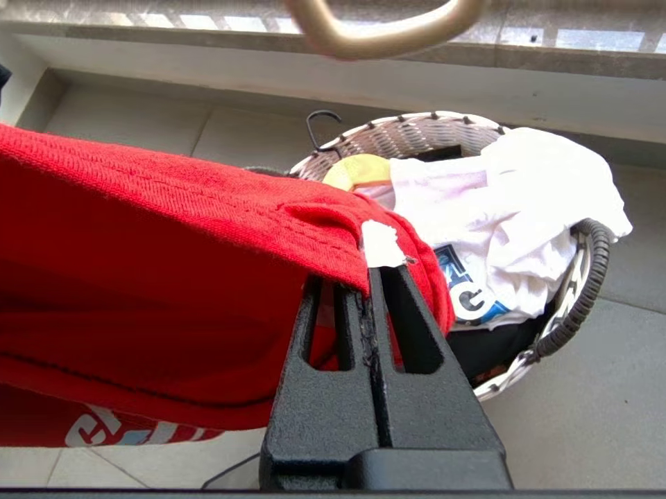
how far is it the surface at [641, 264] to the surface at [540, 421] 29.9 cm
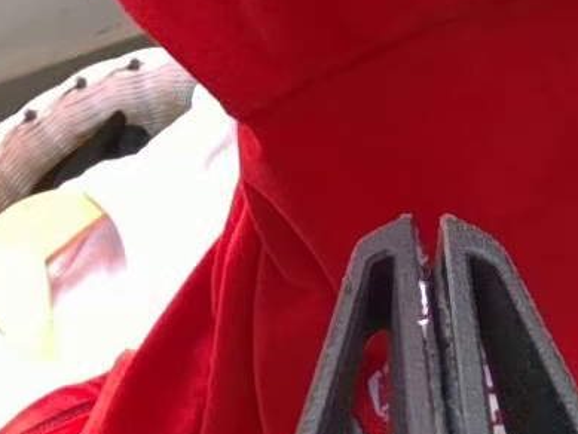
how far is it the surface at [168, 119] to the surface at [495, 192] 48.6 cm
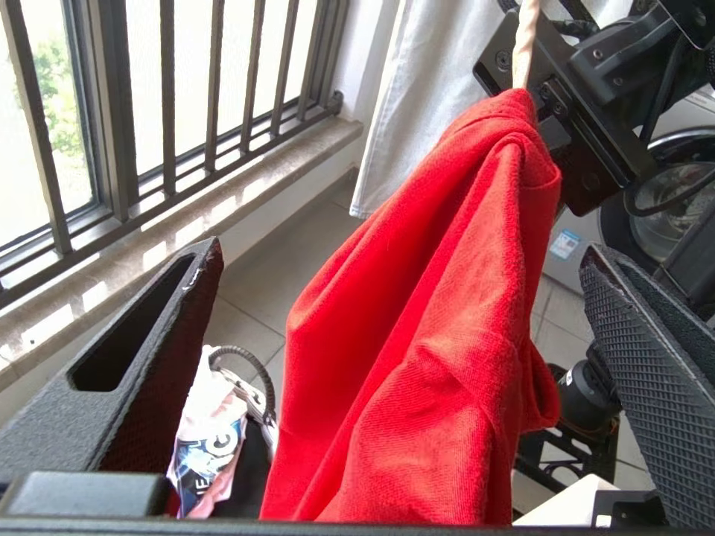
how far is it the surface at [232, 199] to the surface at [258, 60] 32.8 cm
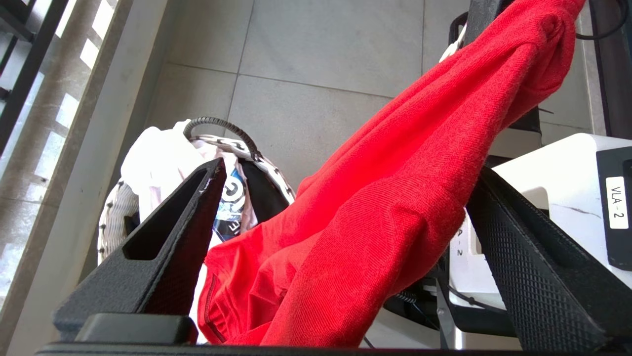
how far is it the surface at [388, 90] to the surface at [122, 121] 80.4 cm
